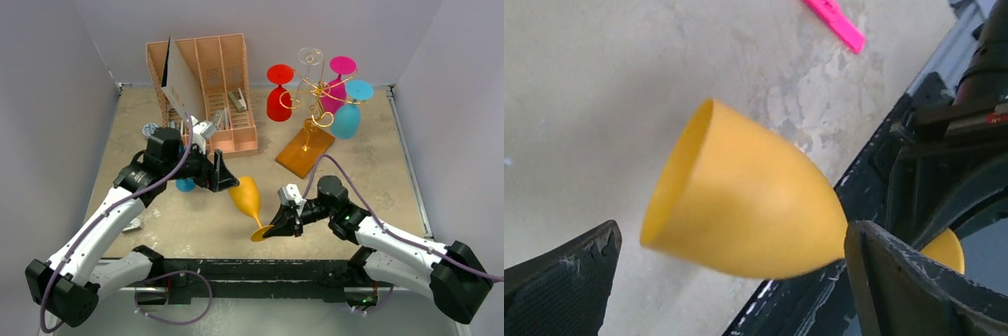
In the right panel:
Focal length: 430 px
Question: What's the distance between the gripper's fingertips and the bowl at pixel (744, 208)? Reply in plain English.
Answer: Close to 4.2cm.

